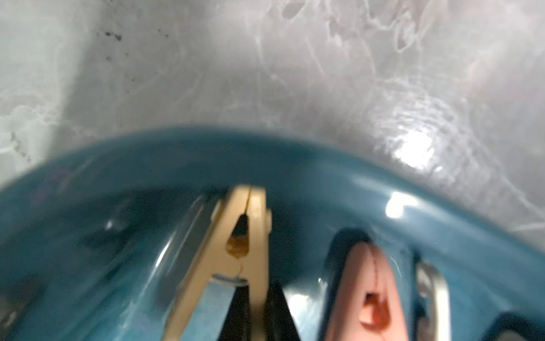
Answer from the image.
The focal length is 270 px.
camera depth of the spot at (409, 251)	9.8 centimeters
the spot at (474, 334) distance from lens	10.4 centimeters
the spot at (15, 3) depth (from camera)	8.5 centimeters
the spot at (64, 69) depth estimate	9.0 centimeters
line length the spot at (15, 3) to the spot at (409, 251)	15.8 centimeters
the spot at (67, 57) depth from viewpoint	9.0 centimeters
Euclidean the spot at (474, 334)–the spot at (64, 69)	16.8 centimeters
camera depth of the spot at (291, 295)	10.5 centimeters
